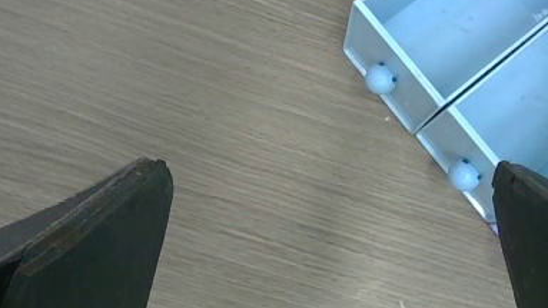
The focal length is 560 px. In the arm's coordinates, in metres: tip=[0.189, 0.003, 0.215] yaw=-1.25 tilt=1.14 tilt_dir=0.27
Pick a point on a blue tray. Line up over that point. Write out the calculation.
Blue tray: at (471, 0)
Going straight down, the gripper lands at: (297, 221)
Offset right in the picture ~ 0.117 m
Offset up in the picture ~ 0.150 m
Picture right, in the arm's axes = (cos(yaw), sin(yaw)) = (cos(-1.25), sin(-1.25)) = (0.315, -0.949)
Picture up, in the arm's axes = (-sin(yaw), cos(yaw)) = (0.949, 0.315)
Move = offset right * picture right + offset up * picture up = 0.117 * (0.315, -0.949) + 0.150 * (0.949, 0.315) = (0.179, -0.064) m
Target = tip + move = (0.189, 0.003) + (0.179, -0.064) = (0.368, -0.061) m
Length of the move = sqrt(0.179**2 + (-0.064)**2) = 0.190 m
Lined up to begin with (within 0.02 m)? 0.190 >= 0.02, so no
